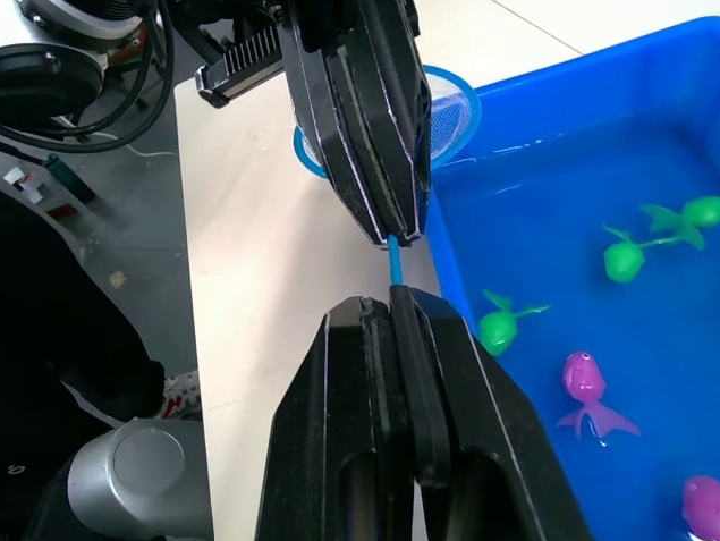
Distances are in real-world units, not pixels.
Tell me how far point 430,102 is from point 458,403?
0.272 feet

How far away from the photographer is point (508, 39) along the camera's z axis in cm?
41.8

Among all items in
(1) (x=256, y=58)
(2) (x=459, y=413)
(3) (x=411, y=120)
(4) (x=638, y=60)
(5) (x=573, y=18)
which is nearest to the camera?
(2) (x=459, y=413)

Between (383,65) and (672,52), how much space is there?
0.243 m

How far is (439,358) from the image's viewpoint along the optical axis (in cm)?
6.7

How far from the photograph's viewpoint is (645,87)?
27.6 centimetres

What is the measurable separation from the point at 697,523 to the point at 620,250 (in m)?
0.126

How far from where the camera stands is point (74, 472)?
0.341 metres

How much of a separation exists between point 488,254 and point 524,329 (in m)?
0.052

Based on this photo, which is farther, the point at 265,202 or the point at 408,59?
the point at 265,202

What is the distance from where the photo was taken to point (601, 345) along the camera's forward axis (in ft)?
0.731

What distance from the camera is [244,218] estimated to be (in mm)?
395

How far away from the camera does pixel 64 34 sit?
0.743 ft

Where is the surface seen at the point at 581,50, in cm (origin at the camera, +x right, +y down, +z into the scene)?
(18.4, -18.3, 36.4)

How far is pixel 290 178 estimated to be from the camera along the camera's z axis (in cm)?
40.8

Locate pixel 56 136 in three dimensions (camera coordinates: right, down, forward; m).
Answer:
(-0.198, -0.087, 0.284)

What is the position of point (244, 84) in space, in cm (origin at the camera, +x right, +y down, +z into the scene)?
(-5.3, -8.5, 20.1)

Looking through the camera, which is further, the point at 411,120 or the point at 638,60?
the point at 638,60

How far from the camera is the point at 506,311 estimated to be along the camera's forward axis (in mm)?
239

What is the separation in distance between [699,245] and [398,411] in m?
0.250

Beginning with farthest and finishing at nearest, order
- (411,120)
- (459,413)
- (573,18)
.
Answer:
(573,18) > (411,120) > (459,413)

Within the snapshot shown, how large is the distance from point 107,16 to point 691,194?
33.9 centimetres

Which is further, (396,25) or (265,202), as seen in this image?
(265,202)
